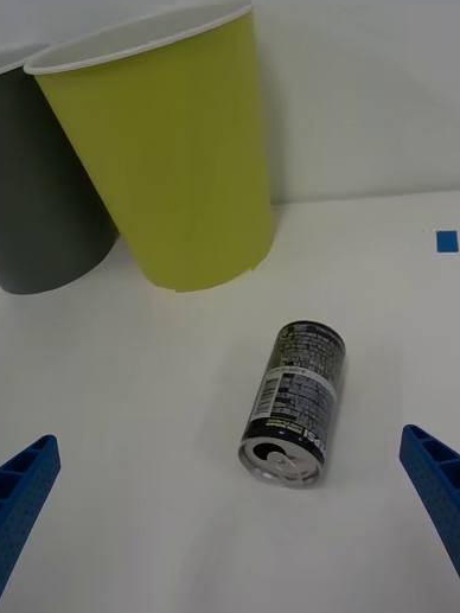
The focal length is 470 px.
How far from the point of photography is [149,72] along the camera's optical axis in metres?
0.337

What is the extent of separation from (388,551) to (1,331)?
1.434 feet

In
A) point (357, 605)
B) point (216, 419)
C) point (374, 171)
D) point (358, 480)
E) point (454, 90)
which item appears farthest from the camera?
point (374, 171)

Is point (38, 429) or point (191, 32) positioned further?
point (38, 429)

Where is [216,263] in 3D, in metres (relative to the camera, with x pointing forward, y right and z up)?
(0.469, -0.014, 0.043)

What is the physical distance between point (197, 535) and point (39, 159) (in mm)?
386

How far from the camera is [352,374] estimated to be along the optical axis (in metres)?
0.358

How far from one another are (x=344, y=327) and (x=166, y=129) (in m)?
0.219

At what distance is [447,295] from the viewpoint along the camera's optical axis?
402 millimetres

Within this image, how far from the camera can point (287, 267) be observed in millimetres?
485

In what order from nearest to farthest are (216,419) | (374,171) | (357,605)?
1. (357,605)
2. (216,419)
3. (374,171)

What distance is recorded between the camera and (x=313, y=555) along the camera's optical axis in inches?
10.34

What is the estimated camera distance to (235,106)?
0.385 meters

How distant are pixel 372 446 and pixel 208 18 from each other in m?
0.430

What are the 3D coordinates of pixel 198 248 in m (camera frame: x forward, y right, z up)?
(0.453, -0.030, 0.056)

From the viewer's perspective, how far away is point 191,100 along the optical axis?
0.359 meters

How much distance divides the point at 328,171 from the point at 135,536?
1.456 feet

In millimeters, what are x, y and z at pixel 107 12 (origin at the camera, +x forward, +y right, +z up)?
(498, -132, 316)

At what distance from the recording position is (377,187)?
1.829 feet

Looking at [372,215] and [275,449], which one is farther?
[372,215]

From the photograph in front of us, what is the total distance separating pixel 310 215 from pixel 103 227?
0.252 m

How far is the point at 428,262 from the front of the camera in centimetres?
44.2

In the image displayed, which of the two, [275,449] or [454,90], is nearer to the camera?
[275,449]
